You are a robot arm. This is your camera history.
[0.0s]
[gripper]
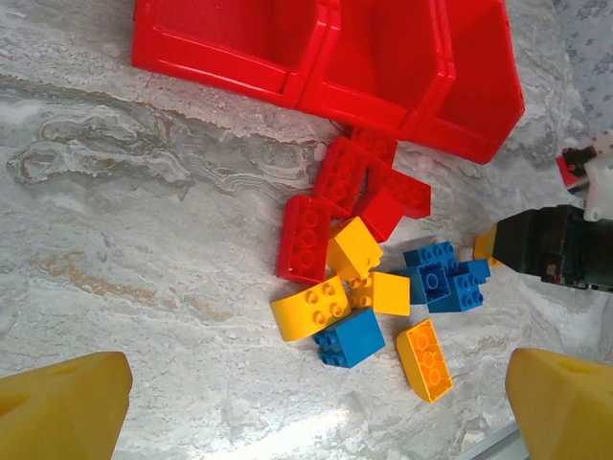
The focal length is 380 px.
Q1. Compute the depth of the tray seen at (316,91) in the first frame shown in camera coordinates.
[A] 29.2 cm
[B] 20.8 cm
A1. A

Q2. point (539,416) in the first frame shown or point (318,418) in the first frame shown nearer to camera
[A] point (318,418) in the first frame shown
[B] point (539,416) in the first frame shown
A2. B

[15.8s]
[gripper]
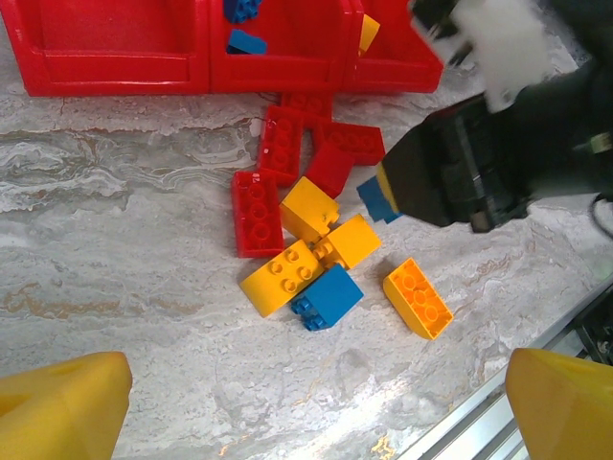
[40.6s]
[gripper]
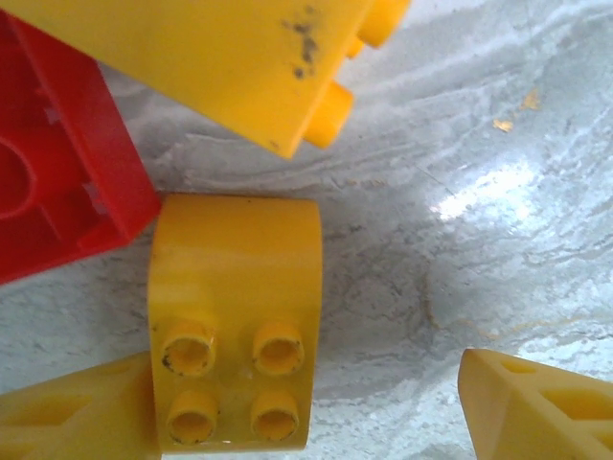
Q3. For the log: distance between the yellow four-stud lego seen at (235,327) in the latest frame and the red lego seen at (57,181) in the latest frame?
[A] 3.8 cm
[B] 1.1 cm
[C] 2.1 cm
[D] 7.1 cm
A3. A

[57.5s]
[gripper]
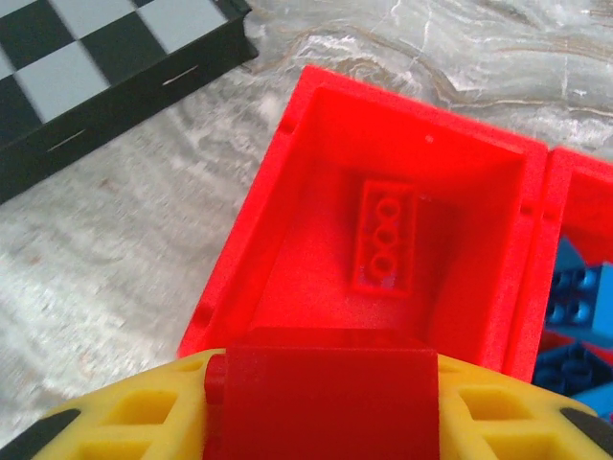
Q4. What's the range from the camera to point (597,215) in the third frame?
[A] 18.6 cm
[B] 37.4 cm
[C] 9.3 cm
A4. C

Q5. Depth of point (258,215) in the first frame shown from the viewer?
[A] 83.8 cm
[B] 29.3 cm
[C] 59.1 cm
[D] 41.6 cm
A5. B

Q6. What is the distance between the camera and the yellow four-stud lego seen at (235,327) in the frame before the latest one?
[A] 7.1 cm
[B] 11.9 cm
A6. A

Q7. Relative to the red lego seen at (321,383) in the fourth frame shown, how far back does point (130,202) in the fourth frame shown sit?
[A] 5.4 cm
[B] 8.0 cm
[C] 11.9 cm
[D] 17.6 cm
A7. D

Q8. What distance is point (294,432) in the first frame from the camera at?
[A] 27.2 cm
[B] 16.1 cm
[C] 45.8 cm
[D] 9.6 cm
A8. A

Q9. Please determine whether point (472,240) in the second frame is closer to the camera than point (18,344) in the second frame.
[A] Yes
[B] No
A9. B

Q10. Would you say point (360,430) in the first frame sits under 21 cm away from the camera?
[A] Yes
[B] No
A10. B

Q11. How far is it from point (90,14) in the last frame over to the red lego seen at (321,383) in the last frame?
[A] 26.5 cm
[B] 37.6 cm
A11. A

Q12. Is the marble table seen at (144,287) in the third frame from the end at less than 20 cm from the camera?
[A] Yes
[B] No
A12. B

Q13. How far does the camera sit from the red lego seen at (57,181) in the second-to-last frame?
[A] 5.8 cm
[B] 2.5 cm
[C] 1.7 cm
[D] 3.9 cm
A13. A

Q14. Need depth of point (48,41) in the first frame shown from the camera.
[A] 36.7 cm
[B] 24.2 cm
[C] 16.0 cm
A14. B

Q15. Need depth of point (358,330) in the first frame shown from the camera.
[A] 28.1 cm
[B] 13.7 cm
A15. A

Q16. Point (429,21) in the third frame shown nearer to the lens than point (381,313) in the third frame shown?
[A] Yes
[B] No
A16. A

